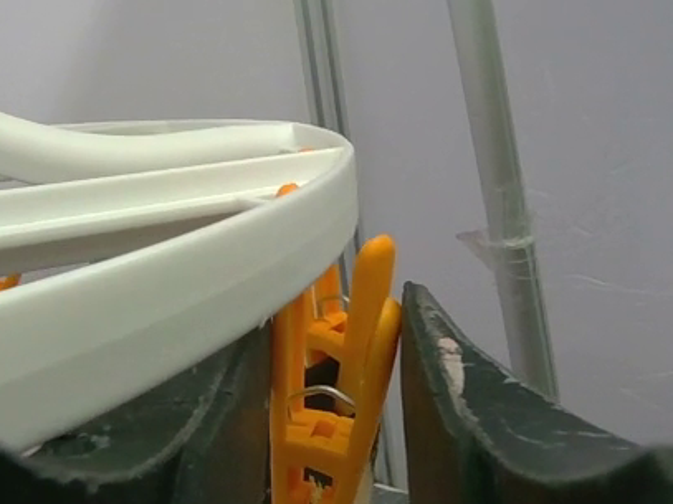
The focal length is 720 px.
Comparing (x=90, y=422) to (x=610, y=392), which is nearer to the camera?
(x=90, y=422)

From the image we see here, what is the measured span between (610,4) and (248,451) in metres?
0.569

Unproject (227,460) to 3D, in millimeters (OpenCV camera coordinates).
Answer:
(-13, 24, 85)

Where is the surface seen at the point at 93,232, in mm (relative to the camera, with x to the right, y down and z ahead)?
(-46, -4, 136)

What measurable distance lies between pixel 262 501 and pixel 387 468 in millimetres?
760

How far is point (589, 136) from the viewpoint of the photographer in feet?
1.986

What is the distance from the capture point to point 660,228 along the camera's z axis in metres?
0.587

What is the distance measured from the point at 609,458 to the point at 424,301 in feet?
0.219

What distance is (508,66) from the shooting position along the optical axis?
2.087 ft

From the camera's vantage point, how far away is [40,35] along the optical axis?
547 millimetres

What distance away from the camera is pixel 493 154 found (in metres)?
0.335

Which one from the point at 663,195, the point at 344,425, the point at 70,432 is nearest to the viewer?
the point at 70,432

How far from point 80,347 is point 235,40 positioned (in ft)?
2.108

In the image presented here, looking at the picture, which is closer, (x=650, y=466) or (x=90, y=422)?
(x=650, y=466)

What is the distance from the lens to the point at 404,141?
72.6 cm

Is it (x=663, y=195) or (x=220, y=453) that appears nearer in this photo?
(x=220, y=453)

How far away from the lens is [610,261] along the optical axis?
620 mm

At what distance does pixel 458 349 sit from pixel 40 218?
82 millimetres

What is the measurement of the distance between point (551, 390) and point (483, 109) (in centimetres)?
14.6

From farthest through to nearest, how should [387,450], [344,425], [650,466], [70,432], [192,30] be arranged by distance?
[387,450]
[192,30]
[344,425]
[70,432]
[650,466]

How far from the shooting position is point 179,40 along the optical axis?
637mm

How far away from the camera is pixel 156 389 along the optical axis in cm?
9.3

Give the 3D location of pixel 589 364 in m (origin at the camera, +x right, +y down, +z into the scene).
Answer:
(0.233, 0.103, 0.658)
